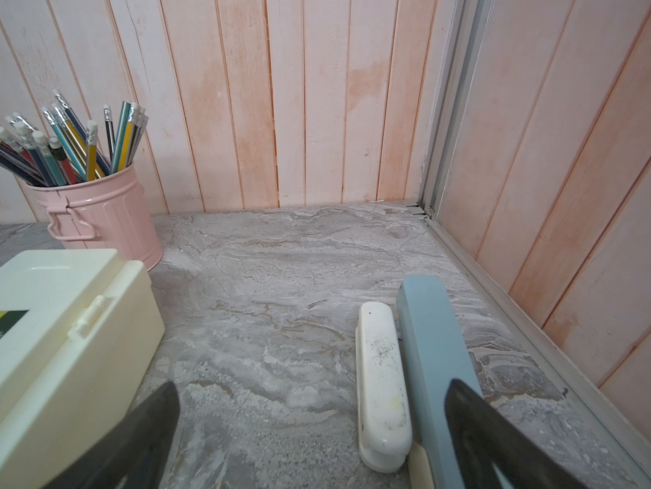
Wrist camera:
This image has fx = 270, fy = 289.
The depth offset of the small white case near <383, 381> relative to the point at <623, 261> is -65 mm.
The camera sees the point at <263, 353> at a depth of 246 mm.
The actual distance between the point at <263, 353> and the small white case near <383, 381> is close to 111 mm.
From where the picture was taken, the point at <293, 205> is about 507 mm away.
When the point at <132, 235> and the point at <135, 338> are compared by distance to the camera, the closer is the point at <135, 338>.
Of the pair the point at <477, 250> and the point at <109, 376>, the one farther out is the point at <477, 250>.
